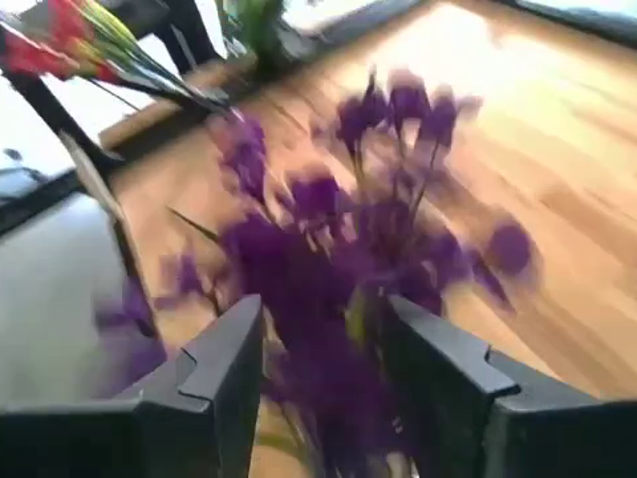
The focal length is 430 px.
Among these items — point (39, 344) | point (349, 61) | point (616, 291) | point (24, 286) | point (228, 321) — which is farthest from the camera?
point (24, 286)

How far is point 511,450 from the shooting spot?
0.187 feet

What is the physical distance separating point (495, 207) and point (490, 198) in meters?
0.015

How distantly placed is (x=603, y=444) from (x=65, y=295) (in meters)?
2.119

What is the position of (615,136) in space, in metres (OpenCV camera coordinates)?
(0.349, -0.122, 0.530)

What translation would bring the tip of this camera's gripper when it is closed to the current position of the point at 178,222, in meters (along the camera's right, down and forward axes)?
(-0.209, -0.043, 0.511)

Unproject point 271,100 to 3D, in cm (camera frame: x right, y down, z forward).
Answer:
(-8.4, -24.4, 75.3)

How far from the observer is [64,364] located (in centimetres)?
158.6

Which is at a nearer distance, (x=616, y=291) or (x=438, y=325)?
(x=438, y=325)

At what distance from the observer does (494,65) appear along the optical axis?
0.662 meters

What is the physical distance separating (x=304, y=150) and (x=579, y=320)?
1.346ft

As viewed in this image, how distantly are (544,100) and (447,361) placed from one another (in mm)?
627

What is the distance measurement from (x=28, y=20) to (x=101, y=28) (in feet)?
0.299

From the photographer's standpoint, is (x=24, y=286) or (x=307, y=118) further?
(x=24, y=286)

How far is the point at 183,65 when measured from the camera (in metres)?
1.128

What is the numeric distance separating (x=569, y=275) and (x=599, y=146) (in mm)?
187

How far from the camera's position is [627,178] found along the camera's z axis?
49.2 centimetres

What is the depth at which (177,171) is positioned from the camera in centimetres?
69.4

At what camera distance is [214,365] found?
0.220ft

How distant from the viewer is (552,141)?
0.547 metres

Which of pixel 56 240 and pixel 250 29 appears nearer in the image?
pixel 250 29

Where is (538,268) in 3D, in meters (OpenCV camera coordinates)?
(0.222, 0.030, 0.453)

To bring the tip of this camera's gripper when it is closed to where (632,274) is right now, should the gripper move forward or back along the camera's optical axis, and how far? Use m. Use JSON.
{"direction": "forward", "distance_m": 0.318}

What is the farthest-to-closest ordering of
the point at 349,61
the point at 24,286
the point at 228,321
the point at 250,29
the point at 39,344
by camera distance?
1. the point at 24,286
2. the point at 39,344
3. the point at 349,61
4. the point at 250,29
5. the point at 228,321

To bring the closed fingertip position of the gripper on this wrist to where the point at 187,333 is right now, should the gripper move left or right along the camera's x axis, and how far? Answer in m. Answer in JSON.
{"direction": "left", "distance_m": 0.159}

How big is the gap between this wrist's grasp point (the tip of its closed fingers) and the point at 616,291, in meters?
0.417

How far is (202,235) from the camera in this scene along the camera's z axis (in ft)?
1.947
